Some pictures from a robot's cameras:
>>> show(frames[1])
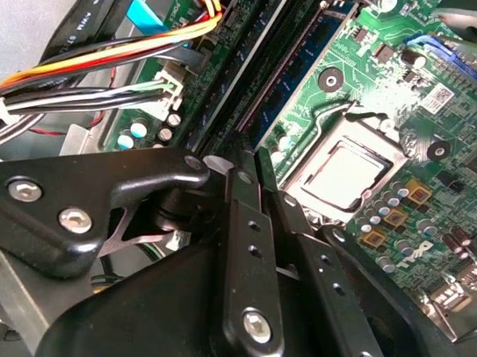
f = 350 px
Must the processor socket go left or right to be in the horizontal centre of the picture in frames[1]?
left
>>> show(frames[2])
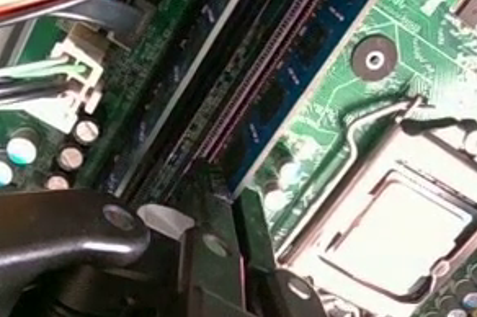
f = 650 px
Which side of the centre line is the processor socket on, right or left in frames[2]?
right
